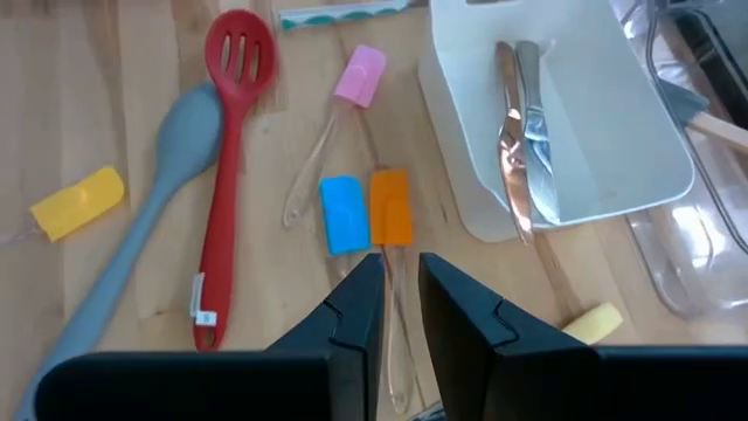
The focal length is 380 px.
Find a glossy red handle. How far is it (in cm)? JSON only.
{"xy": [216, 263], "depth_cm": 25.9}
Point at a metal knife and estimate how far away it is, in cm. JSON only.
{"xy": [541, 180], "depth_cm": 23.8}
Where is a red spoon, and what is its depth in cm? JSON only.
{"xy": [242, 75], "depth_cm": 31.4}
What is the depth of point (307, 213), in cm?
29.2
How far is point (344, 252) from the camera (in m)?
0.281
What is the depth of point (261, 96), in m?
0.319
